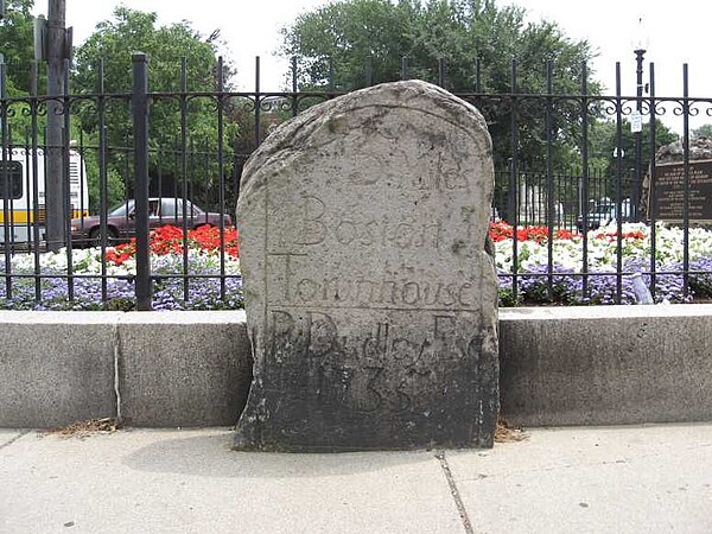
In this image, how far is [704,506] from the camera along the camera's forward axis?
3303mm

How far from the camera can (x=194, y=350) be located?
173 inches

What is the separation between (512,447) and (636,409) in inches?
33.6

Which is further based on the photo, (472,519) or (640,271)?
(640,271)

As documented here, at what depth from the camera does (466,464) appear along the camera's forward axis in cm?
383

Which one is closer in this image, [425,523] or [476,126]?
[425,523]

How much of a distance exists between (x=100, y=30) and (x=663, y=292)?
93.1ft

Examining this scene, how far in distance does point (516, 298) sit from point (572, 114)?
225cm

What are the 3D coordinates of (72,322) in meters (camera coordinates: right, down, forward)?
(-1.58, 0.31, 4.46)

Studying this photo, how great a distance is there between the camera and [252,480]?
144 inches

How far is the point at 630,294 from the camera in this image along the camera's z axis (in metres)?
5.61

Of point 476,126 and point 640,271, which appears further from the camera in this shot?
point 640,271

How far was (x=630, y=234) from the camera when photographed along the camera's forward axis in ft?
26.8

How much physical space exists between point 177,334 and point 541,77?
86.0ft

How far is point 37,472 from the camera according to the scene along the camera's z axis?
3789 mm

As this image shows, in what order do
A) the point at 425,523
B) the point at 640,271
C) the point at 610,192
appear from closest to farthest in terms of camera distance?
1. the point at 425,523
2. the point at 640,271
3. the point at 610,192

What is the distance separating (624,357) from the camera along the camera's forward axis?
4.43 meters

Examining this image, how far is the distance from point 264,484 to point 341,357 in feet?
2.50

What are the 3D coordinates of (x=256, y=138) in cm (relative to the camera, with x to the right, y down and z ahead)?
(-65, -84, 523)

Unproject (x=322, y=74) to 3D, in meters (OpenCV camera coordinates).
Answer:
(-1.54, -8.80, 36.53)

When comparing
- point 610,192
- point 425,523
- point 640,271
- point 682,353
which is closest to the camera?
point 425,523

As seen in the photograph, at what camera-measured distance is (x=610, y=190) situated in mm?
22297

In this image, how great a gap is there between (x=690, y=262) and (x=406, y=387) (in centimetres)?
368
